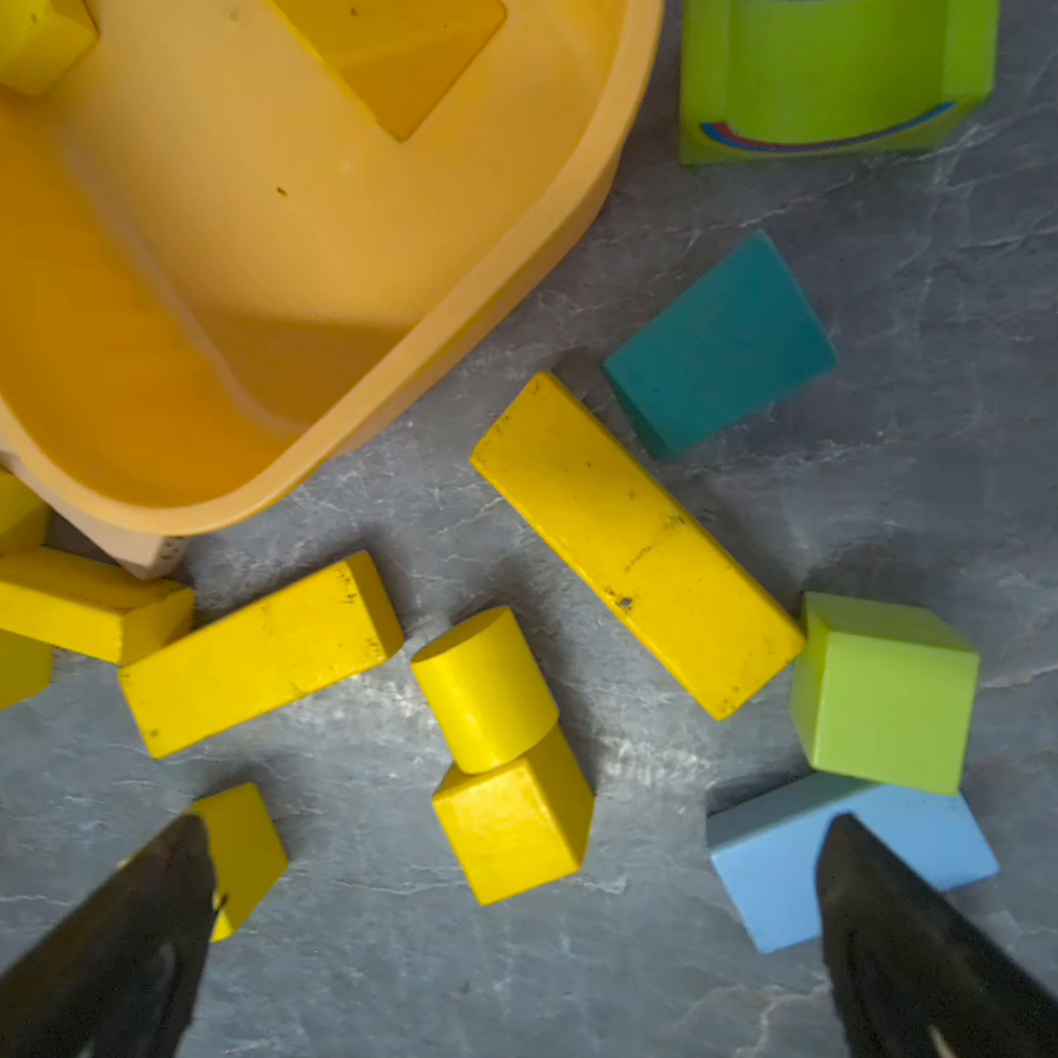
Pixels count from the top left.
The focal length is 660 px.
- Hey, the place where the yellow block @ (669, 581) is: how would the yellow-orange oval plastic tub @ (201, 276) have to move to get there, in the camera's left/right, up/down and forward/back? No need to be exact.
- 13 cm to the right; 8 cm down; 3 cm back
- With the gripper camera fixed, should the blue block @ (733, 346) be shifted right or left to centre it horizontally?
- left
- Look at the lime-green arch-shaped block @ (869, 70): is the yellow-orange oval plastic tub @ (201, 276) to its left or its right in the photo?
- left
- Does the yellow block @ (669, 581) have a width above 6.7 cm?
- no
